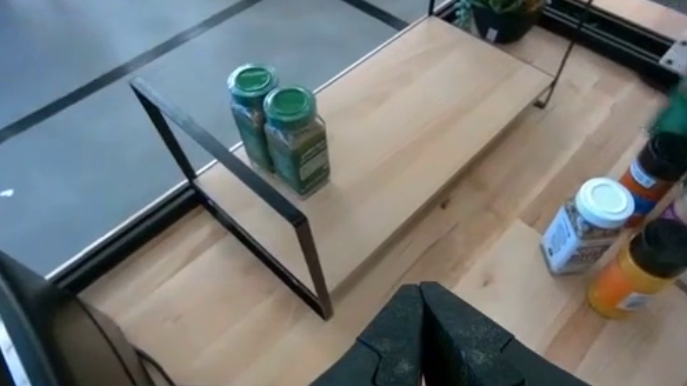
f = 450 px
Q: Check whether the white-topped jar near (x=595, y=212) measures more than 27mm from side to side.
[A] No
[B] Yes
A: B
Q: What width must the gripper clear to close on the green-lidded jar near (x=294, y=124)?
[A] 50mm
[B] 32mm
A: A
